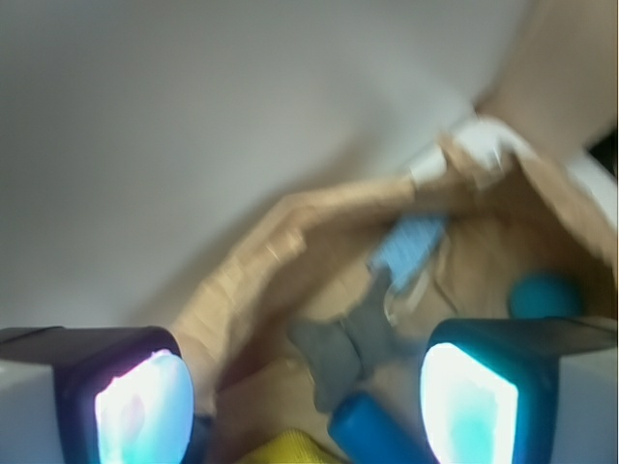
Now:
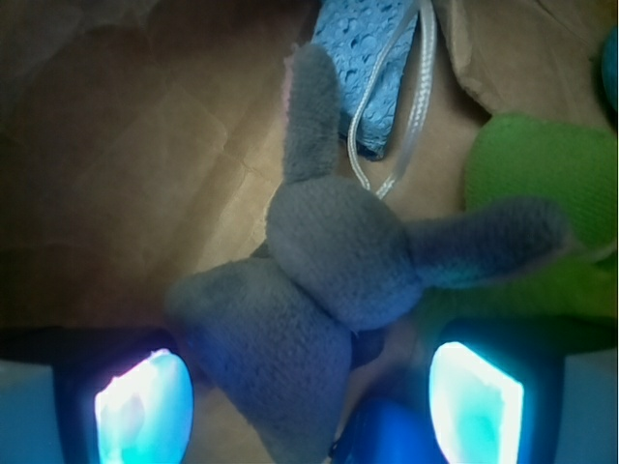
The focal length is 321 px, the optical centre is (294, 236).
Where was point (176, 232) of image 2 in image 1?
[299, 296]
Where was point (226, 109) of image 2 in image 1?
[339, 253]
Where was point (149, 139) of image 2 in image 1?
[306, 258]
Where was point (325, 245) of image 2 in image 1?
[366, 330]
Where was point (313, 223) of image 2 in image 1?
[364, 321]
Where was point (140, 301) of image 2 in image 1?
[273, 320]
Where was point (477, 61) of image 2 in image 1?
[452, 272]
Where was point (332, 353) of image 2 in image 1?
[355, 367]
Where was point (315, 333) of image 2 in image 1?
[352, 358]
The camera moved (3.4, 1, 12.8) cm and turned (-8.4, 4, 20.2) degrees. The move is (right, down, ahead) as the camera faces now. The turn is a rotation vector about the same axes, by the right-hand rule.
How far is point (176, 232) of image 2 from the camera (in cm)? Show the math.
Match in image 1: (299, 296)
Lens distortion: small
Corrected for the turn = (299, 296) rotated by (8.4, -4, -20.2) degrees = (289, 248)
Disparity in x = 289 − 176 = 113 px
Pixels from centre = 289 − 294 = -5 px
Depth = (focal length × move right − pixels from centre × move ahead) ÷ disparity = (321 × 3.4 − (-5) × 12.8) ÷ 113 = (1091.4 − (-64)) ÷ 113 = 1155.4 ÷ 113 = 10.2 cm
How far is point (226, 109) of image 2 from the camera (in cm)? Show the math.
Match in image 1: (339, 253)
Lens distortion: small
Corrected for the turn = (339, 253) rotated by (8.4, -4, -20.2) degrees = (312, 194)
Disparity in x = 312 − 226 = 86 px
Pixels from centre = 312 − 294 = 18 px
Depth = (focal length × move right − pixels from centre × move ahead) ÷ disparity = (321 × 3.4 − 18 × 12.8) ÷ 86 = (1091.4 − 230.4) ÷ 86 = 861 ÷ 86 = 10.0 cm
